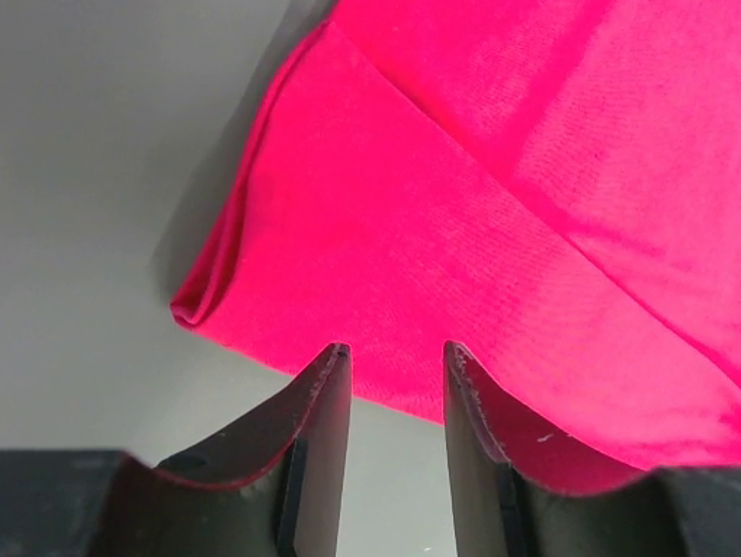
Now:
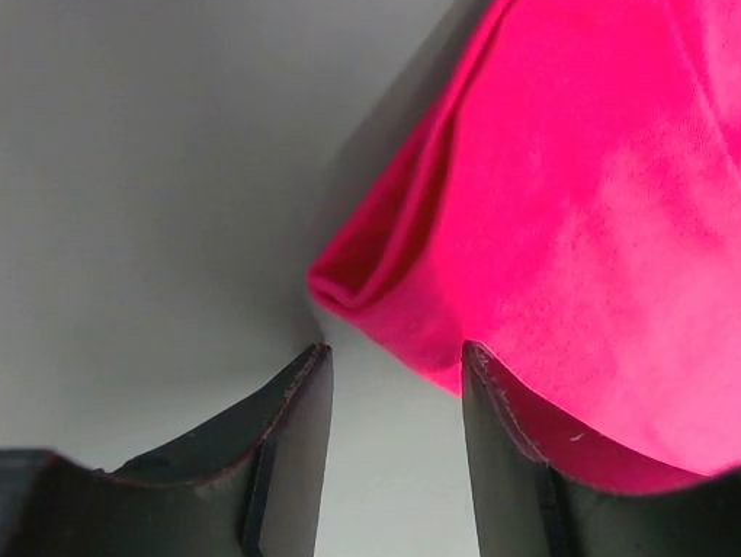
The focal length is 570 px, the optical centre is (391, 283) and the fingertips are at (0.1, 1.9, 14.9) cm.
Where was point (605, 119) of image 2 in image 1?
[377, 163]
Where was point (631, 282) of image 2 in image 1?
[448, 277]
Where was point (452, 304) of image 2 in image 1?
[282, 312]
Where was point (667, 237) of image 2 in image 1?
[467, 239]
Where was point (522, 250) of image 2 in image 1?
[337, 265]
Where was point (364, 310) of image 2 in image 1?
[202, 323]
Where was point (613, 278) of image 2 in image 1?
[427, 275]
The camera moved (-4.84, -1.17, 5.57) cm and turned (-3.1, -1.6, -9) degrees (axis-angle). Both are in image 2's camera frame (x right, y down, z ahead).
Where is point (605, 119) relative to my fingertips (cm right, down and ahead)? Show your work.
In image 1: (377, 163)
Lens distortion: small
With the camera's turn undone = (377, 163) rotated by (3.1, 1.6, 9) degrees = (414, 131)
Parallax in x = 414 − 605 = -191 px
Pixels from centre = 414 − 391 = 23 px
Depth = (focal length × move right − pixels from centre × move ahead) ÷ parallax = (570 × (-4.84) − 23 × 5.57) ÷ (-191) = (-2758.8 − 128.11) ÷ (-191) = -2886.91 ÷ (-191) = 15.1 cm
Right of the camera = (x − centre x) × depth ÷ focal length = (605 − 391) × 15.1 ÷ 570 = 5.7 cm
Down from the camera = (y − centre y) × depth ÷ focal length = (119 − 283) × 15.1 ÷ 570 = -4.3 cm
Offset = (right, down, depth) − fingertips = (5.7, -4.3, 15.1) − (0.1, 1.9, 14.9) = (5.6, -6.2, 0.2) cm
Would closing now pinch that exact spot? no
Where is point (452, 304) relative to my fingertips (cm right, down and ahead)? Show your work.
In image 1: (282, 312)
Lens distortion: small
With the camera's turn undone = (282, 312) rotated by (3.1, 1.6, 9) degrees = (298, 265)
Parallax in x = 298 − 452 = -154 px
Pixels from centre = 298 − 391 = -93 px
Depth = (focal length × move right − pixels from centre × move ahead) ÷ parallax = (570 × (-4.84) − (-93) × 5.57) ÷ (-154) = (-2758.8 − (-518.01)) ÷ (-154) = -2240.79 ÷ (-154) = 14.6 cm
Right of the camera = (x − centre x) × depth ÷ focal length = (452 − 391) × 14.6 ÷ 570 = 1.6 cm
Down from the camera = (y − centre y) × depth ÷ focal length = (304 − 283) × 14.6 ÷ 570 = 0.5 cm
Offset = (right, down, depth) − fingertips = (1.6, 0.5, 14.6) − (0.1, 1.9, 14.9) = (1.5, -1.4, -0.3) cm
Would closing now pinch that exact spot? maybe
